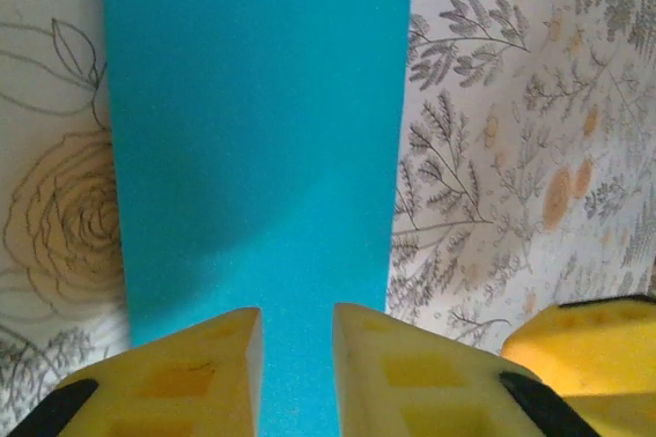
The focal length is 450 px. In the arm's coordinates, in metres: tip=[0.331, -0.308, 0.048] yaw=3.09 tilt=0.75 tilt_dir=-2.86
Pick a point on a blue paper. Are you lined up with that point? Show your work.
Blue paper: at (256, 0)
Where the gripper would land, going straight down: (221, 278)
Offset right in the picture ≈ 0.011 m
Offset up in the picture ≈ 0.069 m
Picture right, in the arm's axes = (cos(yaw), sin(yaw)) = (cos(3.09), sin(3.09)) = (-0.999, 0.052)
Picture up, in the arm's axes = (-sin(yaw), cos(yaw)) = (-0.052, -0.999)
Move = offset right × picture right + offset up × picture up = 0.011 × (-0.999, 0.052) + 0.069 × (-0.052, -0.999) = (-0.015, -0.068) m
Target = tip + move = (0.331, -0.308) + (-0.015, -0.068) = (0.316, -0.376) m
Length of the move = √((-0.015)² + (-0.068)²) = 0.070 m
Lined up (within 0.02 m)? 0.070 ≥ 0.02, so no
